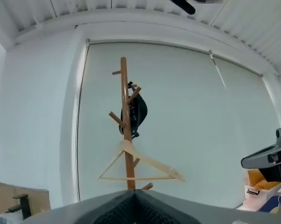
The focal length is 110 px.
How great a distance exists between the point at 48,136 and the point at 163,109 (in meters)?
0.94

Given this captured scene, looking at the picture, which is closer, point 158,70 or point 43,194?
point 43,194

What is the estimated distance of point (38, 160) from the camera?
0.49 metres

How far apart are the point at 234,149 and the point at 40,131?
5.878 ft

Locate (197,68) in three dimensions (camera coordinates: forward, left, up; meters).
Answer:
(1.374, -0.745, 0.598)

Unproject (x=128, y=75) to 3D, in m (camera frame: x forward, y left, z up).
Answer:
(1.126, 0.119, 0.374)

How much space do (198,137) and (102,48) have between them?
57.45 inches

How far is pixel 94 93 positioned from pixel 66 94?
11.06 inches

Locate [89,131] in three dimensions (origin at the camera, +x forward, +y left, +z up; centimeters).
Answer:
(83.0, 41.1, -14.9)

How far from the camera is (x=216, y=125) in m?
1.04

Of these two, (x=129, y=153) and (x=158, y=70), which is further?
(x=158, y=70)

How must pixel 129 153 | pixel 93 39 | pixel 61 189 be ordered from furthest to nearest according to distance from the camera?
pixel 93 39 → pixel 61 189 → pixel 129 153

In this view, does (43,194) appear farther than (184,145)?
No

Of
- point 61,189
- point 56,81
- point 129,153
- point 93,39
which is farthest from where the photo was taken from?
point 93,39

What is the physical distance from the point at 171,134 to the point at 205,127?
38.6 cm

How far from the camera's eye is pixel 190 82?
122.6 centimetres

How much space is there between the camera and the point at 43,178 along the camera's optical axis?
17.85 inches

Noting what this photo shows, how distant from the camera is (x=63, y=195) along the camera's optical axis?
17.90 inches

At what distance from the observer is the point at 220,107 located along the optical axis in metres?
1.16

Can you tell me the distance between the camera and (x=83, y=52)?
113.3 cm

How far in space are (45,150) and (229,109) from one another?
6.077 feet

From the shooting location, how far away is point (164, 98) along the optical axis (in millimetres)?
1070

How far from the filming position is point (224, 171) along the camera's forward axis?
33.32 inches
